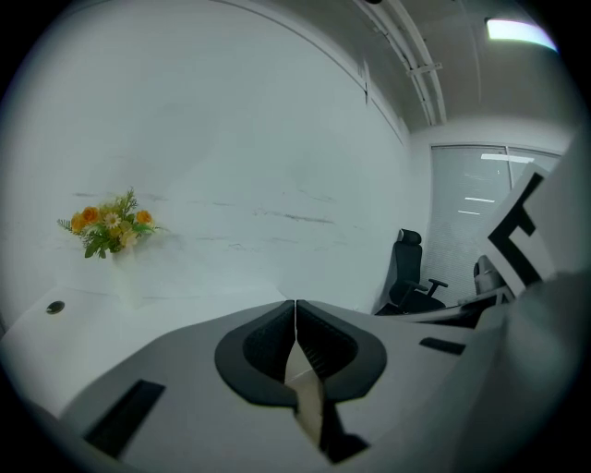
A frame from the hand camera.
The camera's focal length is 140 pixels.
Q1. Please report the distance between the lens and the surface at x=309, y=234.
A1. about 23.4 inches

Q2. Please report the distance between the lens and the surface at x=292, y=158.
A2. about 19.2 inches

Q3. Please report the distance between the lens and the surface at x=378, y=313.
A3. about 54.8 inches

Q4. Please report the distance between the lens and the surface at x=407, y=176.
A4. about 52.6 inches

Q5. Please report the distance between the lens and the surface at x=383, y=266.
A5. about 46.4 inches

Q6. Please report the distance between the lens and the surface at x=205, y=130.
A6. about 12.2 inches

